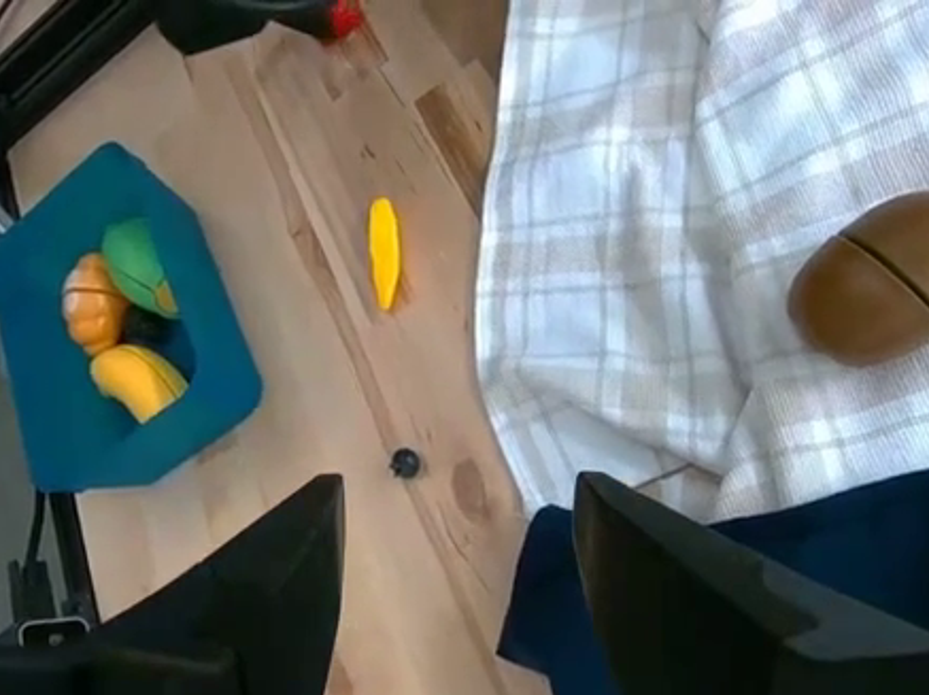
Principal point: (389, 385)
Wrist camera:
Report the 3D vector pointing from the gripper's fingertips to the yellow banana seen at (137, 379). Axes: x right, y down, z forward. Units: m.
-0.167, -0.021, 0.296
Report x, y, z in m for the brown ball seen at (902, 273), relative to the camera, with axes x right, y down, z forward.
0.168, -0.037, 0.228
